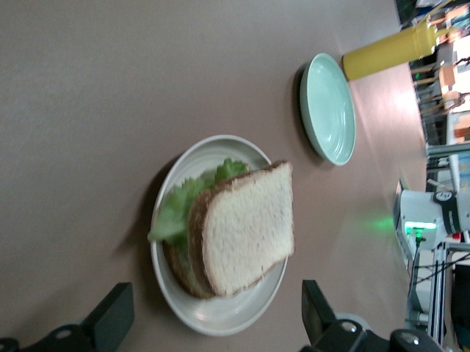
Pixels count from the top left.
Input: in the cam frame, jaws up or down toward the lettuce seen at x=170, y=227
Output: Up.
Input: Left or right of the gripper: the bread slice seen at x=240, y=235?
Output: Right.
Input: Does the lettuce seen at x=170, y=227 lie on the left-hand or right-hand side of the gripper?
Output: Left.
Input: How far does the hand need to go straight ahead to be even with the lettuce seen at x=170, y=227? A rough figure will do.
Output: About 0.07 m.
